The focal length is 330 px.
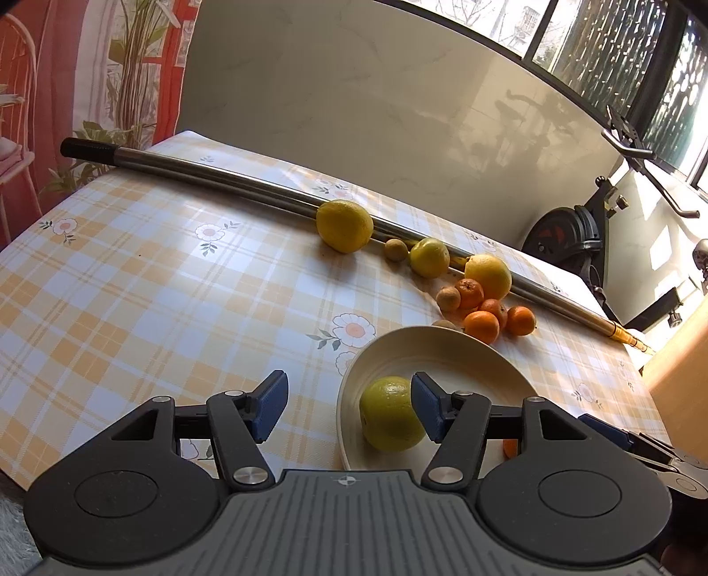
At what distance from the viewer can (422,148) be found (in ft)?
4.468

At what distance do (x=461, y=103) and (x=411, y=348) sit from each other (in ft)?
4.498

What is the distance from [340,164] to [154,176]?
1.202 meters

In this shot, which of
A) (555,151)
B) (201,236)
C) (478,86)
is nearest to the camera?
(201,236)

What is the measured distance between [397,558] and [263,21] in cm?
164.5

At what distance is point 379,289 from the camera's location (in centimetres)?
33.8

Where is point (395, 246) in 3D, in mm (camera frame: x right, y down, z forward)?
(52, -59, 373)

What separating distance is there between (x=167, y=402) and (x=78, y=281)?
21.5cm

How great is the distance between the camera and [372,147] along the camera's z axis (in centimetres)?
138.4

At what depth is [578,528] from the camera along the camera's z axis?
3.6 cm

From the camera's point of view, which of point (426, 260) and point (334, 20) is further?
point (334, 20)

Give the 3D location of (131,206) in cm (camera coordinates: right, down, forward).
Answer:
(-24.3, -10.2, 29.7)

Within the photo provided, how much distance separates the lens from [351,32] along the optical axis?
3.460 feet

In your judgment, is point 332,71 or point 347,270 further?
point 332,71

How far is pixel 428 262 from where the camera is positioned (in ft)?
1.185

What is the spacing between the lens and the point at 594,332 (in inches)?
17.94

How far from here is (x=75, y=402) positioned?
14.5cm

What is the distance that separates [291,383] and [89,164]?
2.617 feet

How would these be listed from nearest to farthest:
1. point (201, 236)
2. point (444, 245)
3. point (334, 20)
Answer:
point (201, 236)
point (444, 245)
point (334, 20)

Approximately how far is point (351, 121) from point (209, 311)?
134.2 cm

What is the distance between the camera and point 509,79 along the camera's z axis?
3.593 ft

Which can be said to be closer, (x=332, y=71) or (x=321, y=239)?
(x=321, y=239)

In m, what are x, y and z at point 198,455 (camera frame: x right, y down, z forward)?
(-0.088, 0.091, 0.161)
